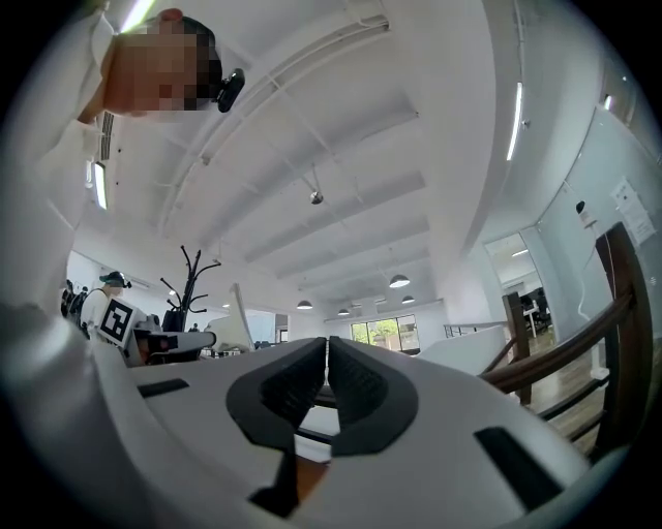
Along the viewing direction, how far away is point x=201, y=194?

8 ft

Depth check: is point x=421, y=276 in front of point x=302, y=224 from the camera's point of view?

Nope

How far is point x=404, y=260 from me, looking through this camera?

16 ft

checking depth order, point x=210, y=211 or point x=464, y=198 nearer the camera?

Point x=464, y=198

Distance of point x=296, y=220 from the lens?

12 ft

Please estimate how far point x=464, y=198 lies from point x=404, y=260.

12 ft

